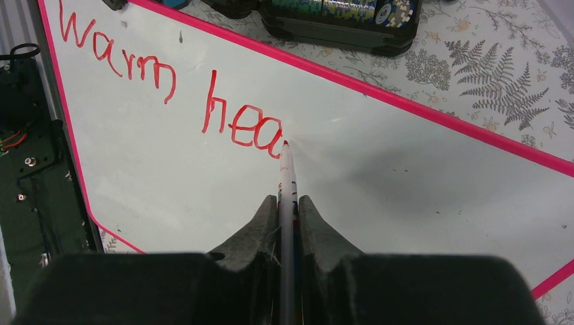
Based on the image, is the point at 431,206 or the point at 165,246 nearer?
the point at 431,206

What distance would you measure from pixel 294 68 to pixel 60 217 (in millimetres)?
437

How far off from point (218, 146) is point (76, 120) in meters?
0.18

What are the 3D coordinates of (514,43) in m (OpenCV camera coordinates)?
(0.311, -0.169, 0.401)

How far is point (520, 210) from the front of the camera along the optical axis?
0.16m

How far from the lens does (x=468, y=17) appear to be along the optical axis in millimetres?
416

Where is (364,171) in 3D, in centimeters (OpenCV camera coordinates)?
(4.9, 0.4, 19.1)

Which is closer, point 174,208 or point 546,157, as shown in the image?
point 546,157

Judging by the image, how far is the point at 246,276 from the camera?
41 millimetres

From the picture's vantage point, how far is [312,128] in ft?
0.63

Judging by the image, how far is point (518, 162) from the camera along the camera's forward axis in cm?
15.4

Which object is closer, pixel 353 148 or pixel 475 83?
pixel 353 148

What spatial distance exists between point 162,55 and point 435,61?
362 millimetres

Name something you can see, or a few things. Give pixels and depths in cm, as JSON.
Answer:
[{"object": "marker", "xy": [287, 170], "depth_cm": 16.0}, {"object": "whiteboard", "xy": [203, 189], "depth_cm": 26.2}, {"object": "black case", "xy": [338, 20], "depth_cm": 37.9}]

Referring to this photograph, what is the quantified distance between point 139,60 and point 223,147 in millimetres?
94

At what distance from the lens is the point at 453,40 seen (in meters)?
0.41

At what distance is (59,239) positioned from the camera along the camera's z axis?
41.6 cm

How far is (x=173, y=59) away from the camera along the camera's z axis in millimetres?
212
